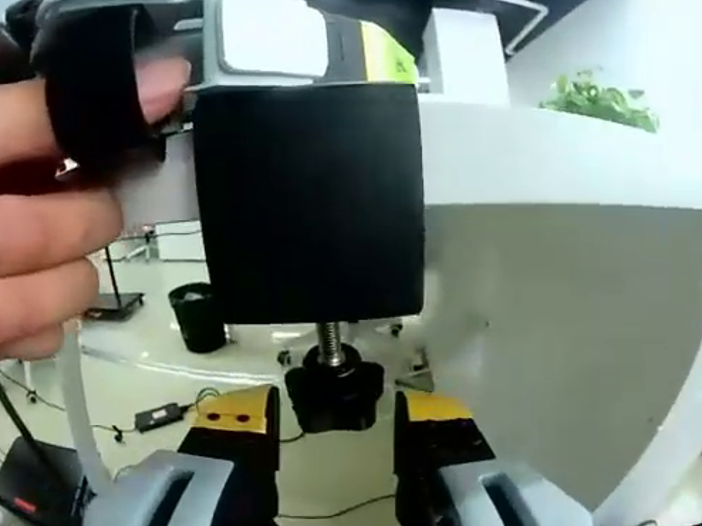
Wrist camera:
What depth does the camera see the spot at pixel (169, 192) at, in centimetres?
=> I'd say 6.7 centimetres.
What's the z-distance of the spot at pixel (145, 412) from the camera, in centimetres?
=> Close to 77.6 centimetres.
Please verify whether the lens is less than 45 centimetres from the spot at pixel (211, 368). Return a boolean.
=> false
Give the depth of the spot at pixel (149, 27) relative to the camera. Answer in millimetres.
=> 40 millimetres or so.
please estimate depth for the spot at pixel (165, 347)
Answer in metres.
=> 1.255 metres or so.
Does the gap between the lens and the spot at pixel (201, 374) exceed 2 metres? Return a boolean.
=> false
